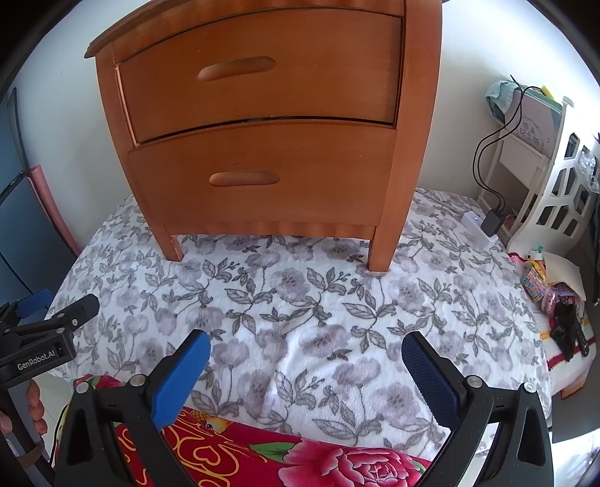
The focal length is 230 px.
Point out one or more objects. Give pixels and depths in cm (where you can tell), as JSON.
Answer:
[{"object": "red flowered quilt", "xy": [281, 457], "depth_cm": 15.6}, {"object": "charger", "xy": [491, 221], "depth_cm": 42.2}, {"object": "white shelf", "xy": [555, 187]}, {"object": "flowered blanket", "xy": [318, 318], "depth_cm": 36.2}, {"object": "brown wooden nightstand", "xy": [270, 142], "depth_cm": 25.4}]

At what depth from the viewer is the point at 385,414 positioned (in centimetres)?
25.7

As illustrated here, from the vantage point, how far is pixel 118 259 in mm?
460

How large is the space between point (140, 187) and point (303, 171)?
287mm

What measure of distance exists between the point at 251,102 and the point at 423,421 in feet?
1.60

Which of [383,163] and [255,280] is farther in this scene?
[255,280]

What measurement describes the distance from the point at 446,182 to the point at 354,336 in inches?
24.19

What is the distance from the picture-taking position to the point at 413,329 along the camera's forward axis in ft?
1.13

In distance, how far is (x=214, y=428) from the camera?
0.663 ft

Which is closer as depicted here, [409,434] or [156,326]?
[409,434]

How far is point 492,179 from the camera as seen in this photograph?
550 millimetres

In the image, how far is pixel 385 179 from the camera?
281 millimetres

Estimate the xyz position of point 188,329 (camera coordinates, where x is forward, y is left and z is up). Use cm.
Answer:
(34.9, 20.0, -11.5)

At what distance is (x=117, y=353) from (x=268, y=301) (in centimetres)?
32.7

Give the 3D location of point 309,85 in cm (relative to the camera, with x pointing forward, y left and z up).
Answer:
(20.7, -0.7, 20.6)

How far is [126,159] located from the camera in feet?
0.88

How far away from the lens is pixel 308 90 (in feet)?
0.69

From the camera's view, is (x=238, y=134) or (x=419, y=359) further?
(x=238, y=134)
